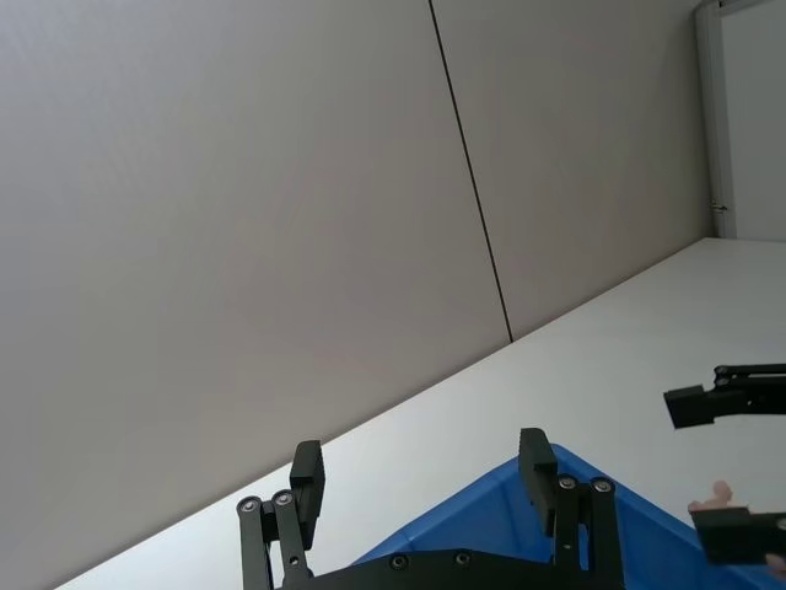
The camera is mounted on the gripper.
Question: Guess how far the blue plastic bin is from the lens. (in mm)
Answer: 330

